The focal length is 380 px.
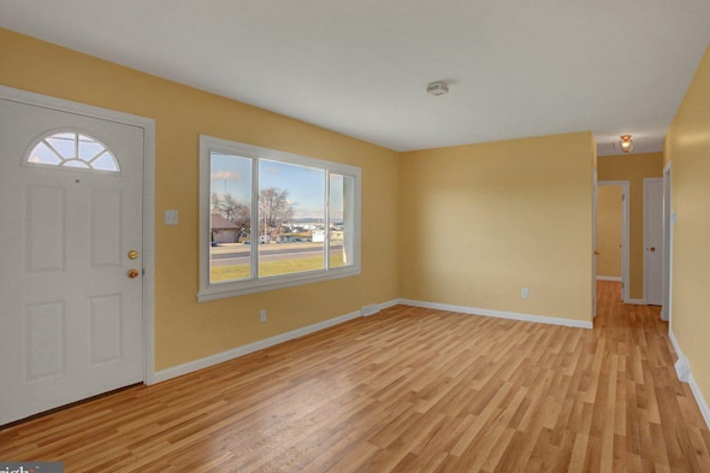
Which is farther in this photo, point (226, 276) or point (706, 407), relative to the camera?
point (226, 276)

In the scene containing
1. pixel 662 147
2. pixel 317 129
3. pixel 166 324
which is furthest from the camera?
pixel 662 147

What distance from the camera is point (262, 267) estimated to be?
14.4 feet

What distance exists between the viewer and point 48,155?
2.86 m

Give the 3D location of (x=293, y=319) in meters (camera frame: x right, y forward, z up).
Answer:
(-0.76, 4.72, -1.02)

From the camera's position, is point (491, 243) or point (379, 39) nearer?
point (379, 39)

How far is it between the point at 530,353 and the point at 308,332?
264 cm

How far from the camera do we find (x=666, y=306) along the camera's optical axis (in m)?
5.50

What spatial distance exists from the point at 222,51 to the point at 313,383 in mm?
2815

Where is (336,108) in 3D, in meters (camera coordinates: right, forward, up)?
(-0.21, 4.27, 1.44)

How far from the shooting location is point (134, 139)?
130 inches

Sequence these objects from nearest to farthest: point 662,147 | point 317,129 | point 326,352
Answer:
1. point 326,352
2. point 317,129
3. point 662,147

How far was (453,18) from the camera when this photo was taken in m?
2.37

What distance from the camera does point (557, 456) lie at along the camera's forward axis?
2244 mm

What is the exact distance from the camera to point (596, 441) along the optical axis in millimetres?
2400

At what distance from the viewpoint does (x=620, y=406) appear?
113 inches

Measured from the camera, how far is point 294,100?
3.99 m

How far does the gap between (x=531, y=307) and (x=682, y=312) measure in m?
1.94

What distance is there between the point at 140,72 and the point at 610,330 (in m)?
6.14

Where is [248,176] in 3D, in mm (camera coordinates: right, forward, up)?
(-1167, 4213, 664)

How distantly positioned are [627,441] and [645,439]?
0.13 m

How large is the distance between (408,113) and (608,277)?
313 inches

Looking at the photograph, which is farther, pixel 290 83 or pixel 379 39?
pixel 290 83
